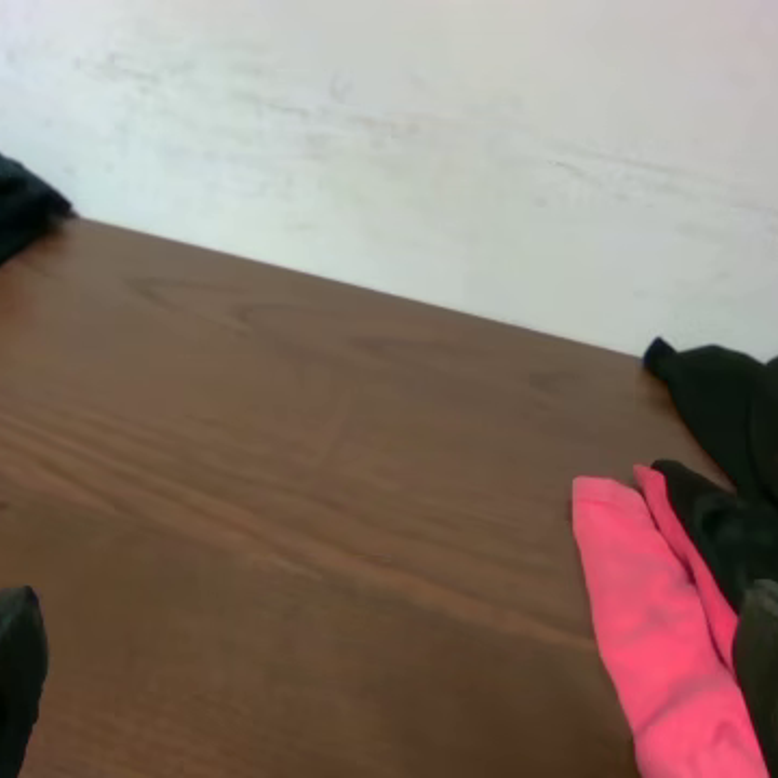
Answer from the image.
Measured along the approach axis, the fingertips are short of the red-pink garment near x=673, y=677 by 15.1cm.
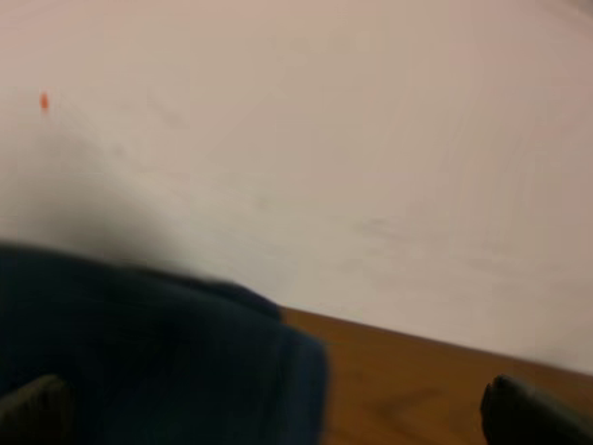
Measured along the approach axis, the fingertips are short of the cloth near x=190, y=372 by 17.6cm.
